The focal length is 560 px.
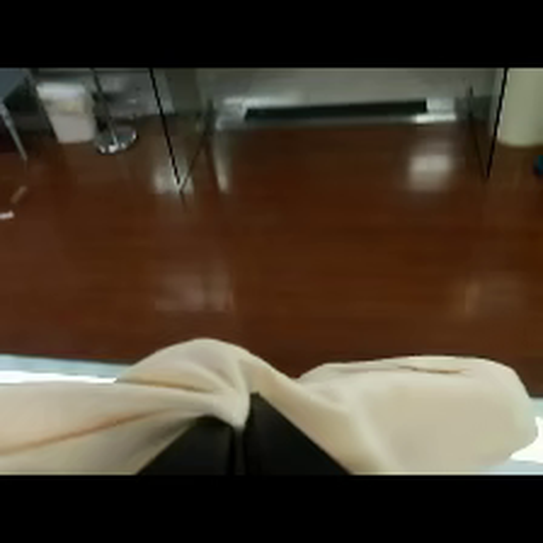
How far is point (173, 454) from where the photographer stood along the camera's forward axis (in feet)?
0.466

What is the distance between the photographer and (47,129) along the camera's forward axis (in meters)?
1.315

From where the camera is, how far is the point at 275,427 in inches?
6.37

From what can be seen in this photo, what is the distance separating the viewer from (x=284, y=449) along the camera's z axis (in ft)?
0.479

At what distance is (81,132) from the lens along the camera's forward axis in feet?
4.283
